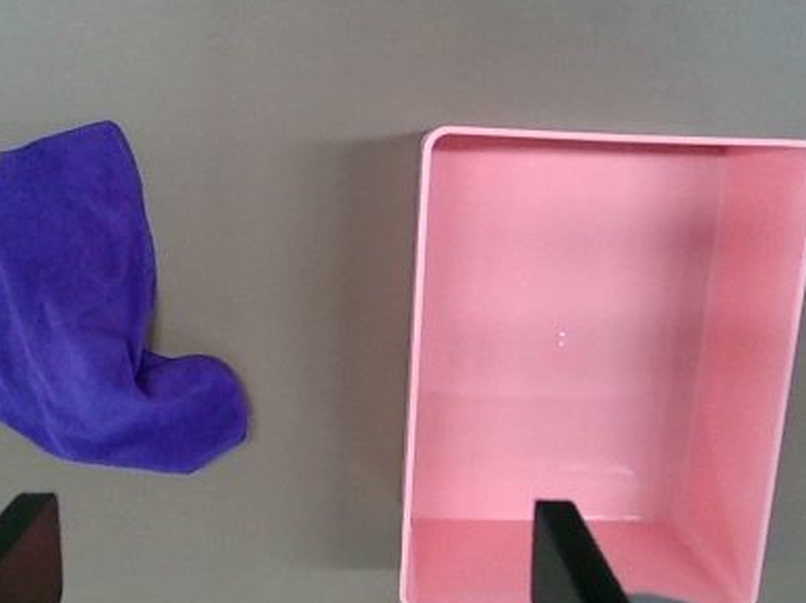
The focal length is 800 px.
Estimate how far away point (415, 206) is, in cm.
57.3
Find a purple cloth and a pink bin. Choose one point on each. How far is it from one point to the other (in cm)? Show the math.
Purple cloth: at (73, 380), depth ~ 56.1 cm
Pink bin: at (612, 280), depth ~ 58.5 cm
Difference across the image ~ 39.1 cm
Depth difference = 58.5 - 56.1 = 2.4 cm
Distance = sqrt(difference across the image**2 + depth difference**2) = sqrt(39.1**2 + 2.4**2) = 39.2 cm
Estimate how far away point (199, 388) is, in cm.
58.4
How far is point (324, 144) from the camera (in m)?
0.564
